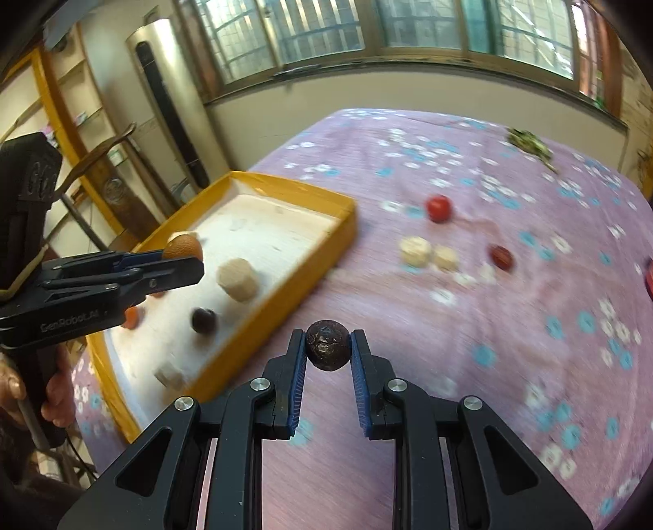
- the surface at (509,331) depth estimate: 16.0 cm
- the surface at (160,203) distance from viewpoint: 167.1 cm
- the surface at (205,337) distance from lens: 22.1 cm
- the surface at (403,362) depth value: 17.2 cm
